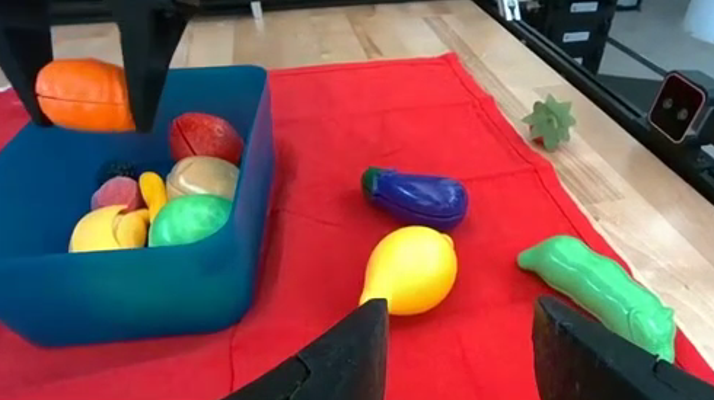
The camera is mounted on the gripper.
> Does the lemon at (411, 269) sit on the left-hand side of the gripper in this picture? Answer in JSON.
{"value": true}
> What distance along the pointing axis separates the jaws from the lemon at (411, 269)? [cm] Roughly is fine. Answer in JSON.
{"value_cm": 11}
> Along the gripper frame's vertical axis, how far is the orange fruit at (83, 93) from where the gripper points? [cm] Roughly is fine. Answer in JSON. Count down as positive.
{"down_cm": -4}
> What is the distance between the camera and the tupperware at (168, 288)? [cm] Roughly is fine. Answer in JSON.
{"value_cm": 21}
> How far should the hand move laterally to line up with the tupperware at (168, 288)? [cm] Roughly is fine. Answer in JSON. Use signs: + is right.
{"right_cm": -12}
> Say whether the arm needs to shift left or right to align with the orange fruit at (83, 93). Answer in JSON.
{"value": "left"}
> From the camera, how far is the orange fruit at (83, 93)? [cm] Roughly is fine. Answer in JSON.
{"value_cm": 25}
